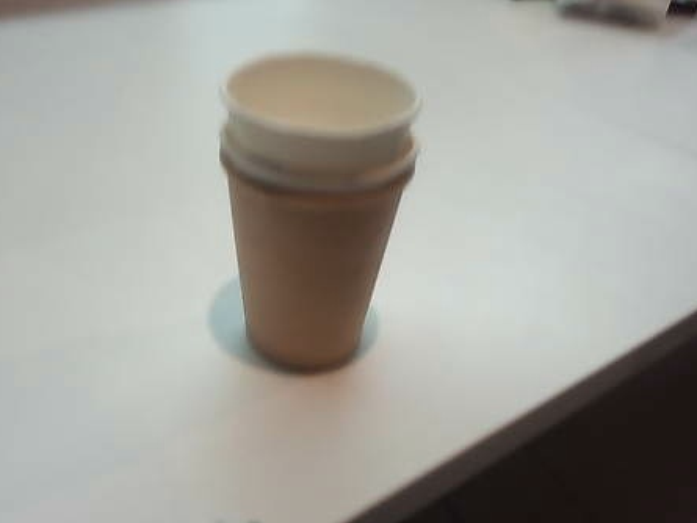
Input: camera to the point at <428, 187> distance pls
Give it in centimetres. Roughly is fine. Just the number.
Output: 46
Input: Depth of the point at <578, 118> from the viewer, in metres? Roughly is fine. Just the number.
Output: 0.57
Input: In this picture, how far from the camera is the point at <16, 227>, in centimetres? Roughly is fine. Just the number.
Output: 38
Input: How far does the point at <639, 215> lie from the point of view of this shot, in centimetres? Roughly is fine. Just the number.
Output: 45
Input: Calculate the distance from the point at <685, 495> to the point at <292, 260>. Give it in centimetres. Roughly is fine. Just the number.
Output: 115
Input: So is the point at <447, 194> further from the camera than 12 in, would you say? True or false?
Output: true
